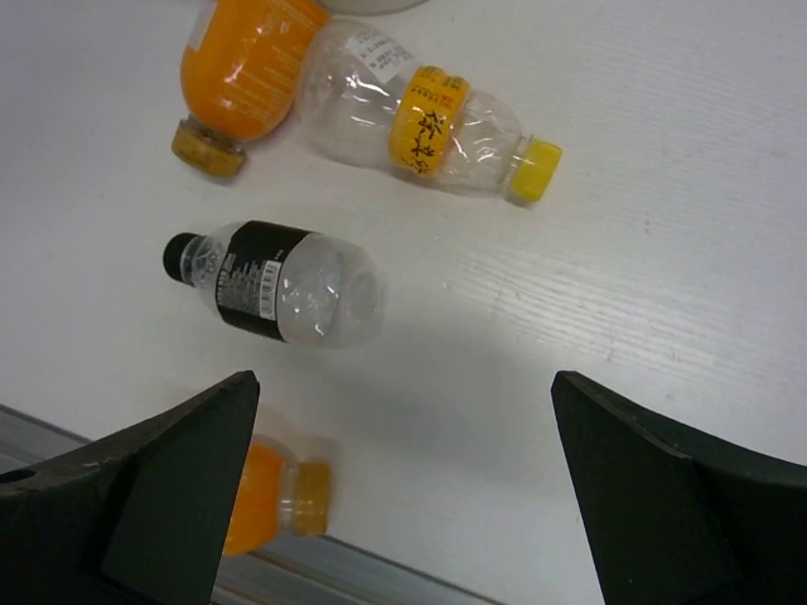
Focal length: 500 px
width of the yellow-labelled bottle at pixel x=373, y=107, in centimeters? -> Something like 5.5 cm.
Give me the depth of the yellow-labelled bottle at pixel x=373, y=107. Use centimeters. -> It's about 26.3 cm away.
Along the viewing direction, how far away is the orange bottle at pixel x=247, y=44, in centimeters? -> Somewhere near 26.0 cm.
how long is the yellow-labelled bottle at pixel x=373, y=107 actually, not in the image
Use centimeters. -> I'd put the yellow-labelled bottle at pixel x=373, y=107 at 14.9 cm.
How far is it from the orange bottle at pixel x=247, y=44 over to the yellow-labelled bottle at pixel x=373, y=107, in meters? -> My estimate is 0.074 m.
